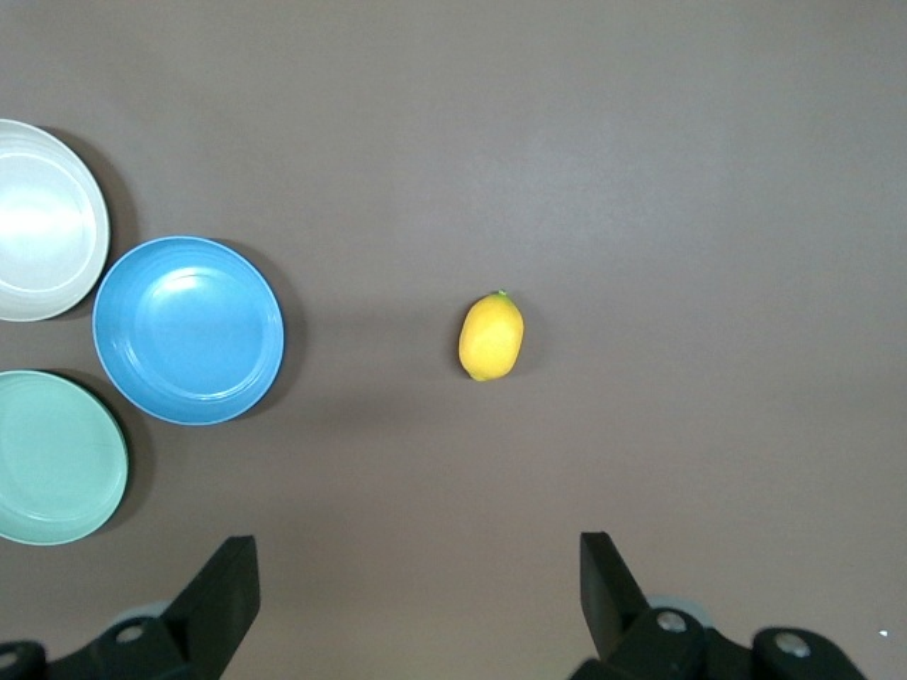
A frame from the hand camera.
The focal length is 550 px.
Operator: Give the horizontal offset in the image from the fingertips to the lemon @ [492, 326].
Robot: 47 millimetres right
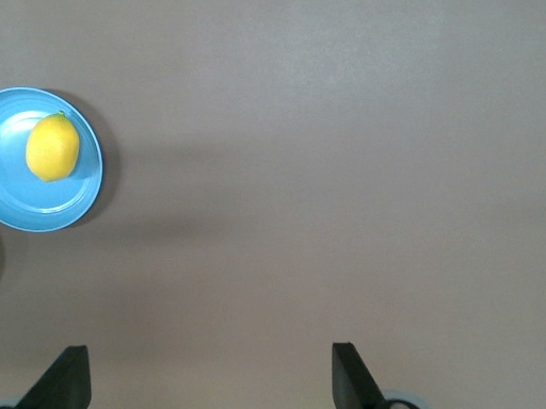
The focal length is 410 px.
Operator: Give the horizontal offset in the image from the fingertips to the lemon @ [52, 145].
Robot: 220 millimetres left
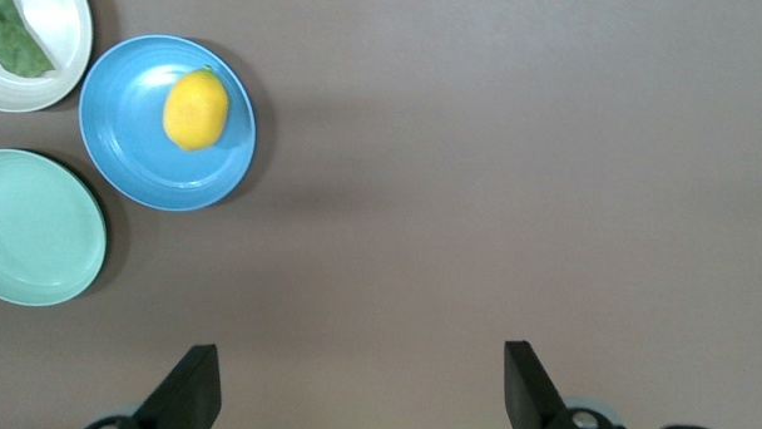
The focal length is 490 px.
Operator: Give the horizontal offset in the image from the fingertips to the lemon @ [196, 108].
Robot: 191 millimetres left
